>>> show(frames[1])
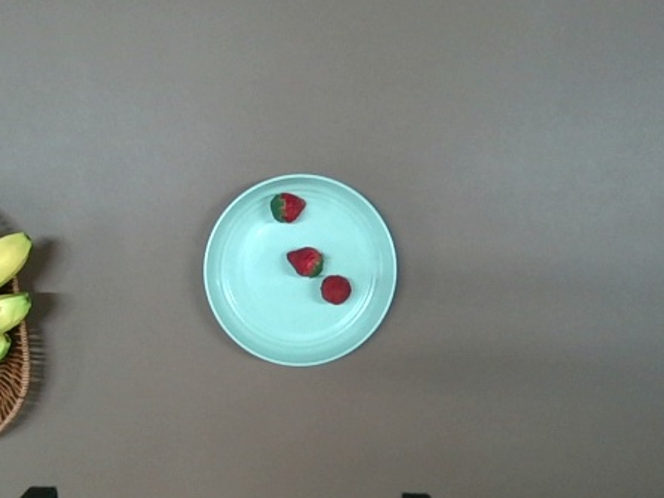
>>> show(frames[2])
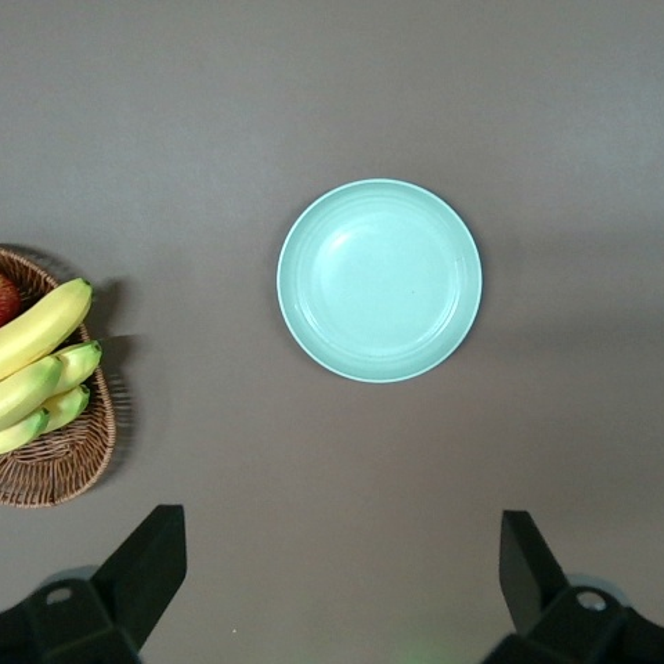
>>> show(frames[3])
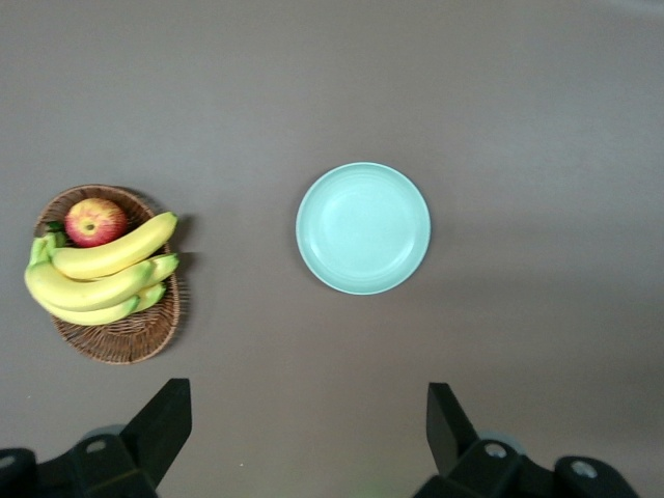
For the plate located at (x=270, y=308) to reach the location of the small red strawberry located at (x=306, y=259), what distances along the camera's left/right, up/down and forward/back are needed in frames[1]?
right 3.8 centimetres; up 5.0 centimetres; back 3.3 centimetres
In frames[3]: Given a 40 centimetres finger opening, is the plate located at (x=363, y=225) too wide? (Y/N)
N
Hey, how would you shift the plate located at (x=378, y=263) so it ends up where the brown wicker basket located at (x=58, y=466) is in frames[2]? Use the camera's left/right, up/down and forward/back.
left 34.9 centimetres; down 21.5 centimetres; forward 4.3 centimetres
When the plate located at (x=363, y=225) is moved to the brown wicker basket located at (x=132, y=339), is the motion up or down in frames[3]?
down
